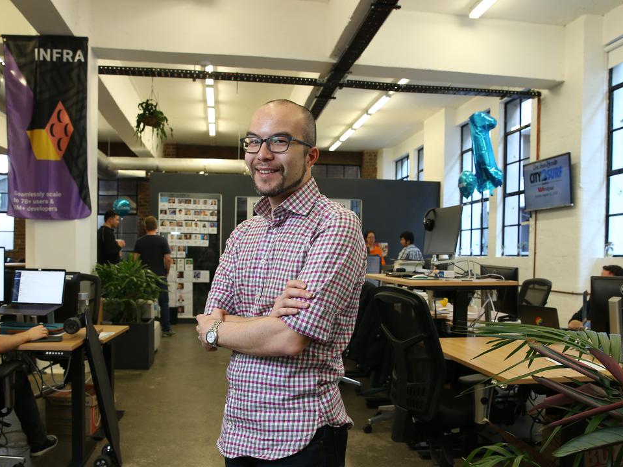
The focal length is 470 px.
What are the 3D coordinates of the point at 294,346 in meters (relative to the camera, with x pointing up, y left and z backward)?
(-0.24, 0.04, -1.01)

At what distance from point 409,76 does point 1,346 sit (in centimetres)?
498

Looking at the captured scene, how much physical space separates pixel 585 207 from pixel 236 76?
4.51 metres

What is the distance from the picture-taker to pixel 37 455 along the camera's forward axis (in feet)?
9.17

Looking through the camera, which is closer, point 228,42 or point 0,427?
point 0,427

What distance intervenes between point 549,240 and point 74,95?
595 cm

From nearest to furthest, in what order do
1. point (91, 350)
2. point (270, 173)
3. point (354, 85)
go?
1. point (270, 173)
2. point (91, 350)
3. point (354, 85)

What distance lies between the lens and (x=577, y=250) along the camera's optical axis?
19.5 ft

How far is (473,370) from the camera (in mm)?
2716

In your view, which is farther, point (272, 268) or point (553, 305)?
point (553, 305)

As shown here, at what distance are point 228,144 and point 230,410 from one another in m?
12.2

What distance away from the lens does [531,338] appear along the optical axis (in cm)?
103

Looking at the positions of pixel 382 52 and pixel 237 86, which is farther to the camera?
pixel 237 86

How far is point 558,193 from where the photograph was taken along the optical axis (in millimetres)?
6206

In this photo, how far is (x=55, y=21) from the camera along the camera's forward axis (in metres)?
4.14

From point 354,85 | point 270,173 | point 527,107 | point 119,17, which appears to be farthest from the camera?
point 527,107

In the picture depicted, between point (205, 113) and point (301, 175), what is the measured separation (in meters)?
9.17

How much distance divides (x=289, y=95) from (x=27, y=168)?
531cm

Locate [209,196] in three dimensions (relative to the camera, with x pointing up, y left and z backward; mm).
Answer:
(626, 1742, -7967)

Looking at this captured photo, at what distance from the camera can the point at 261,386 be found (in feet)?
3.47

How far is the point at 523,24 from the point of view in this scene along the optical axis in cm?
600

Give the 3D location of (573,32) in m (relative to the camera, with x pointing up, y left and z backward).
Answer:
(2.47, -3.20, -6.02)

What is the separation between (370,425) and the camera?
338cm
